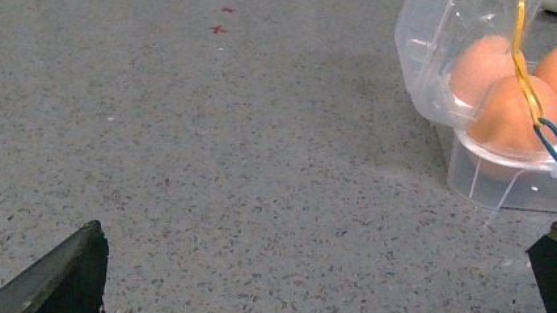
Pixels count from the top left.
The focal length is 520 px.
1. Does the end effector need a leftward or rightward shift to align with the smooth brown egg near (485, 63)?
Right
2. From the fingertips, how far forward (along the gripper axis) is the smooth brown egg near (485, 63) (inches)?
About 6.6 inches
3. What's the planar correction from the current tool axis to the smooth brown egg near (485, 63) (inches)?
3.9 inches to the right; 1.3 inches down
